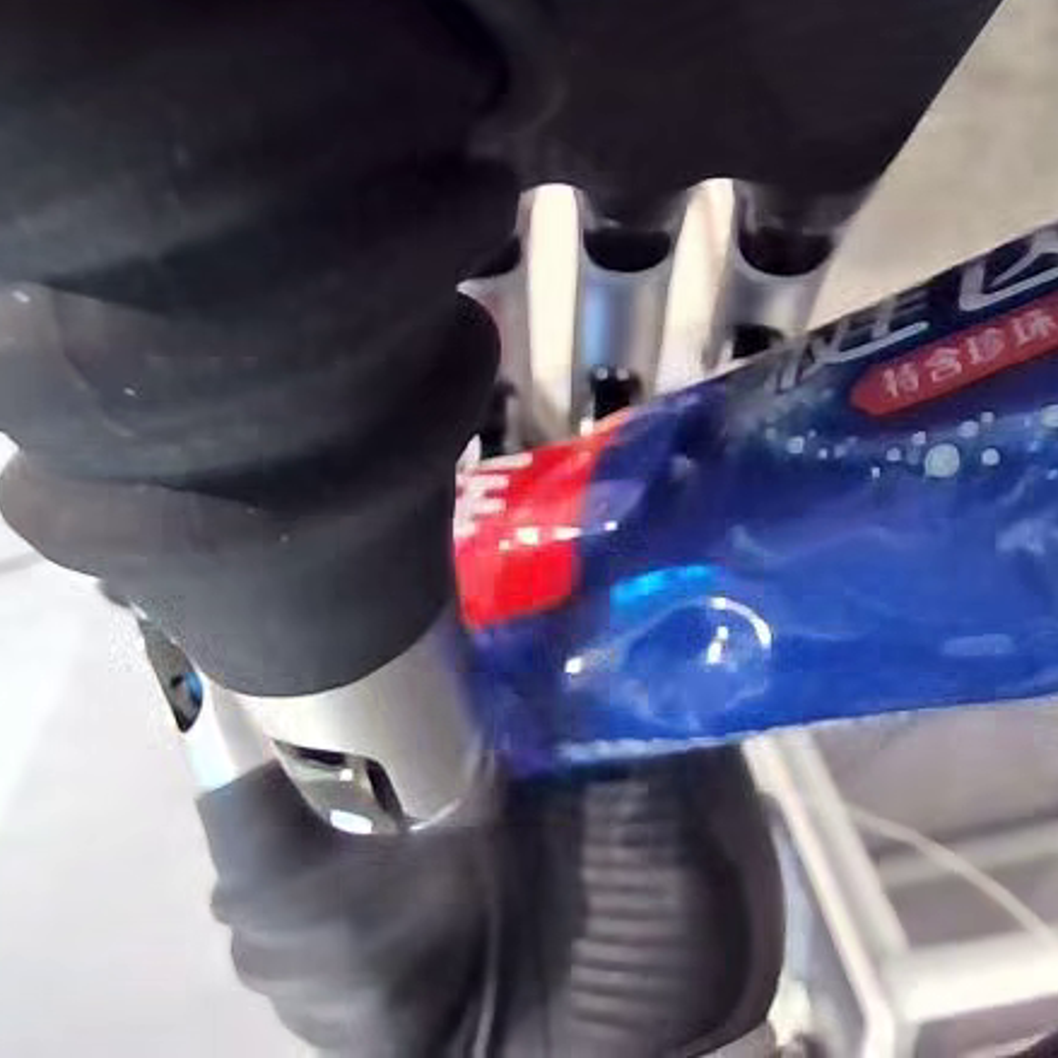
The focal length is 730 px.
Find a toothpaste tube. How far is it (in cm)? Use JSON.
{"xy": [1044, 473], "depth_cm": 7.9}
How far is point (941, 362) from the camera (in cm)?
9.0
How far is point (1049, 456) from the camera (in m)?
0.078
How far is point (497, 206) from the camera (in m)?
0.059
